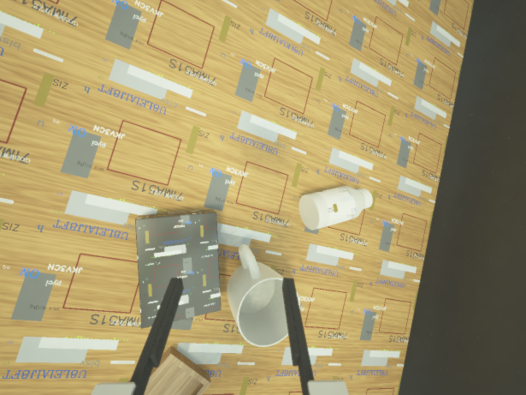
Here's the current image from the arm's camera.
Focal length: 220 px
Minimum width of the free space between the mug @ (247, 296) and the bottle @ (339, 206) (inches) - 3 inches
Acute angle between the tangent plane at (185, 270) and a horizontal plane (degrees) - 0°
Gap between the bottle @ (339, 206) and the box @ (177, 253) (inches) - 5 inches
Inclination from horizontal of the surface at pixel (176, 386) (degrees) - 0°
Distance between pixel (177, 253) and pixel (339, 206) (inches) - 8 inches
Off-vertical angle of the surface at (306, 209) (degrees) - 0°
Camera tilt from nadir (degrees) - 21°
